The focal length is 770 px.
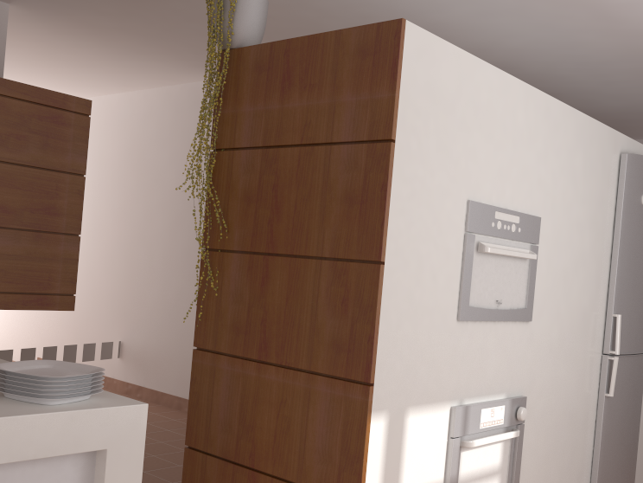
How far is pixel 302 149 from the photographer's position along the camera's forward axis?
2.78 metres

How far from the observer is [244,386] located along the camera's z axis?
287cm

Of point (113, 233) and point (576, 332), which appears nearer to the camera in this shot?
point (576, 332)

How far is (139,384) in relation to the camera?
6.08 metres

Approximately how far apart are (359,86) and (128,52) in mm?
3034

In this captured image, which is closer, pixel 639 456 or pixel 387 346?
pixel 387 346

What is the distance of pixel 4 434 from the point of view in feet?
5.19

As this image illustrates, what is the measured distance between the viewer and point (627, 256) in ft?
13.3

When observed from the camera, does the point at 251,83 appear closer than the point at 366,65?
No

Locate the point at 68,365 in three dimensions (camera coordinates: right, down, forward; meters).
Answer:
(-0.64, 0.31, 1.92)

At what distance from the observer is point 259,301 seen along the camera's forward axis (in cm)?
285

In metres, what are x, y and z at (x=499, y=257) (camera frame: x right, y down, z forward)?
(0.72, 0.07, 3.10)

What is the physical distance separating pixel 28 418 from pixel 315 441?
1.21 meters

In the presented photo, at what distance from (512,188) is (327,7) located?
4.85 feet

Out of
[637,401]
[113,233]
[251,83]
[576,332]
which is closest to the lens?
[251,83]

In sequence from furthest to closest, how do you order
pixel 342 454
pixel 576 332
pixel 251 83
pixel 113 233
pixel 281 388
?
pixel 113 233
pixel 576 332
pixel 251 83
pixel 281 388
pixel 342 454

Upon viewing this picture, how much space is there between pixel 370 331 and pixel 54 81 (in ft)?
15.6

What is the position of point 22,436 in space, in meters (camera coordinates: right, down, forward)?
(-0.64, 0.42, 1.61)

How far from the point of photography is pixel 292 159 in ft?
9.19

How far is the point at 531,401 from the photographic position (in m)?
3.41

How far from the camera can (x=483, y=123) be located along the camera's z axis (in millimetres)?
2964

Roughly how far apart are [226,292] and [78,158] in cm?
179

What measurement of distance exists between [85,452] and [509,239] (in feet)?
6.49
